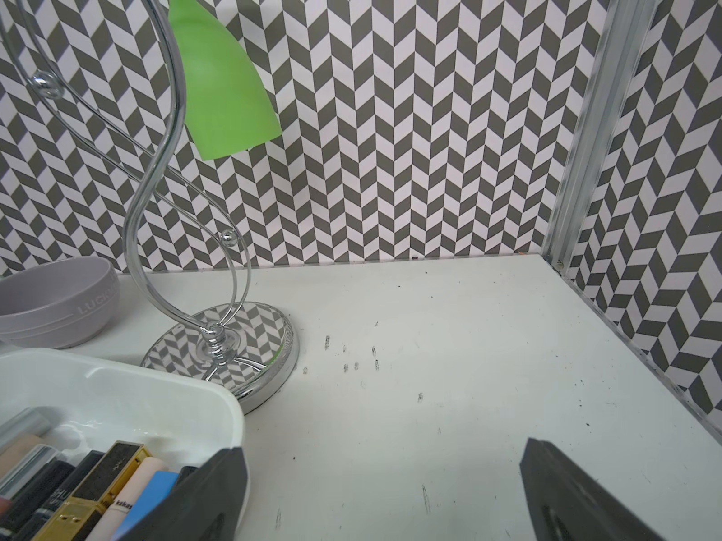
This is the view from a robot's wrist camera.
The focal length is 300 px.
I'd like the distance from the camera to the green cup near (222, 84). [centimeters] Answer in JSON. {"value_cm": 27.6}
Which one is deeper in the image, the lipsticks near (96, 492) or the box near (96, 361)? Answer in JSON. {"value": "box"}
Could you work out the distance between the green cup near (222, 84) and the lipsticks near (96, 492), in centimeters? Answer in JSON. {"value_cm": 30.3}
